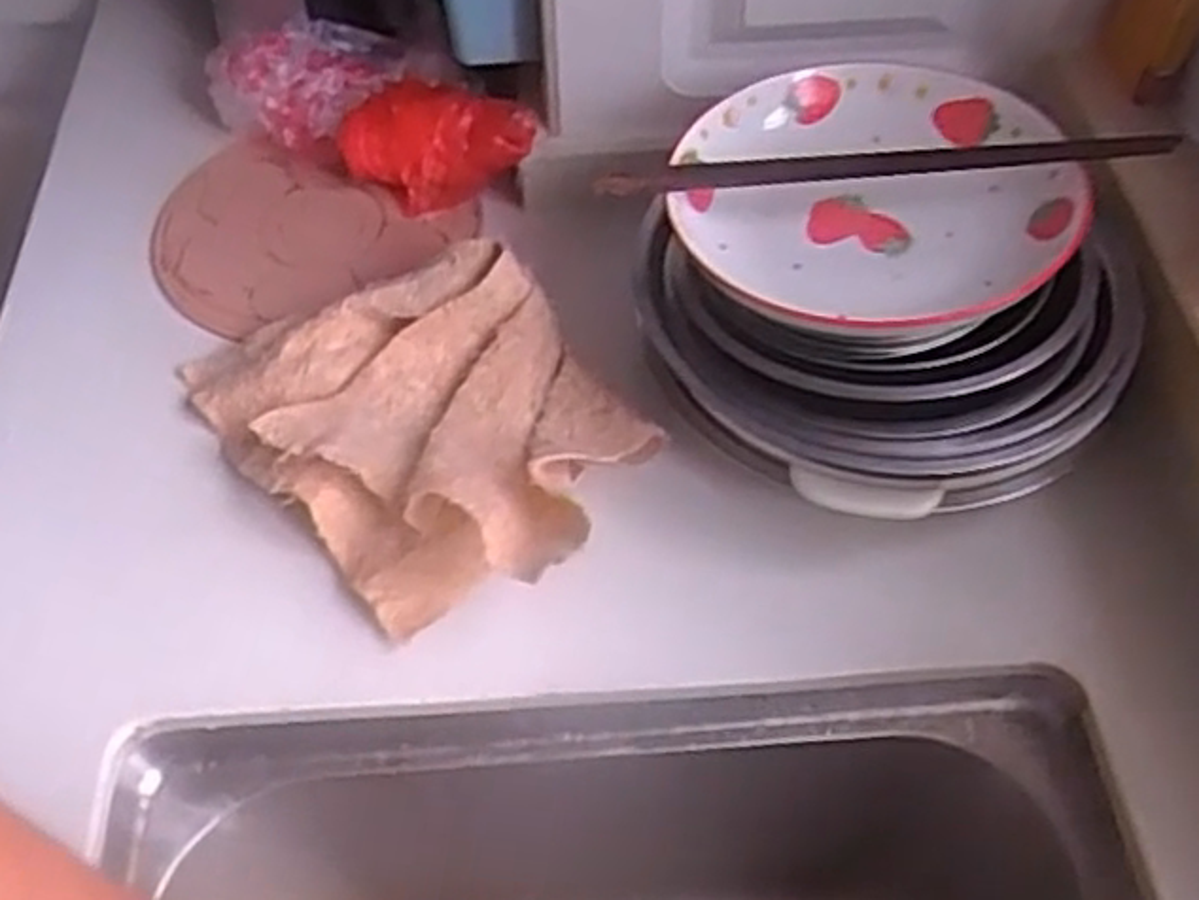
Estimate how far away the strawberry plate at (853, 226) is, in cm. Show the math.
Endpoints: (663, 199), (1092, 199)
Real size ≈ 19.5 cm
Apparent size = 1092 − 663 = 429 px
Focal length ≈ 1230 px
Distance from the camera = focal length × real size / apparent size = 1230 × 19.5 / 429 = 55.9 cm
